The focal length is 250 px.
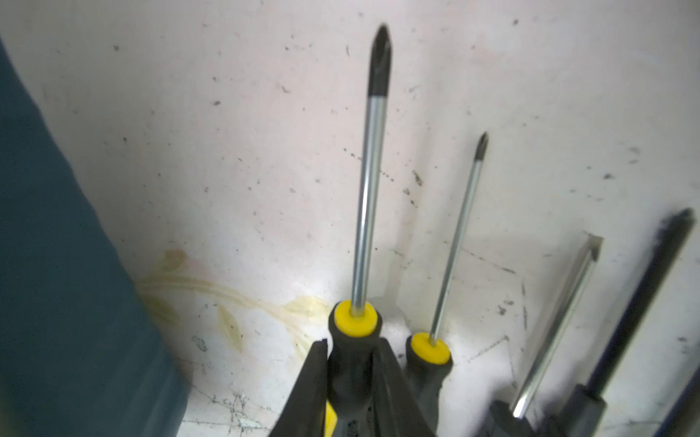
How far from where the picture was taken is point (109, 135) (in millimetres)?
114

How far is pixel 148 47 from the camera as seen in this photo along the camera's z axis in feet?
0.332

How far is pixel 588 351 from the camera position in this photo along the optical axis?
0.302 feet

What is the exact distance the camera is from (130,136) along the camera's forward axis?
0.112 meters

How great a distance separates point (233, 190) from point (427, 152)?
0.267 ft

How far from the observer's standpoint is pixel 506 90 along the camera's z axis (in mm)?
80

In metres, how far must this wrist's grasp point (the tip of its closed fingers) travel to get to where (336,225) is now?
0.047

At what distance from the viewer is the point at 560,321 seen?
9.0 cm

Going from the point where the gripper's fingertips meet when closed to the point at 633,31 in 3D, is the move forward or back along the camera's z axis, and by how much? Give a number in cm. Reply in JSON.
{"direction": "back", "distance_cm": 2.4}

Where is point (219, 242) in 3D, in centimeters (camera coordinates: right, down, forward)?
(-5.9, 1.2, 11.4)

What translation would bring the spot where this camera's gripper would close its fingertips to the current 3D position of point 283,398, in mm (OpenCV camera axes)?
(-33, 39, 32)

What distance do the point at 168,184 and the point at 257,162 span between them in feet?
0.153

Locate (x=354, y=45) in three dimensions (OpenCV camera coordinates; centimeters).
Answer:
(0.3, -5.6, 8.6)

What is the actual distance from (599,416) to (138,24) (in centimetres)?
22.3

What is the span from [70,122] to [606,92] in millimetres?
217

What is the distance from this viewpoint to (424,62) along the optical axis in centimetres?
8.3

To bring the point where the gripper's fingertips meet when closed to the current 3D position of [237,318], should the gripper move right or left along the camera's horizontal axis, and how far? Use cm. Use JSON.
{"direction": "left", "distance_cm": 5.4}

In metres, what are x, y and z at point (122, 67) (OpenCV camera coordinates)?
(-0.097, -0.060, 0.106)

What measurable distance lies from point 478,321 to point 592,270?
42 millimetres

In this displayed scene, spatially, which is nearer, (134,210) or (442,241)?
(442,241)

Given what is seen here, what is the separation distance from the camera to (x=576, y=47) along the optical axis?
74mm

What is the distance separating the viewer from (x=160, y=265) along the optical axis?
124 millimetres

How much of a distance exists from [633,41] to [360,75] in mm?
81

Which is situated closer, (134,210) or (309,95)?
(309,95)
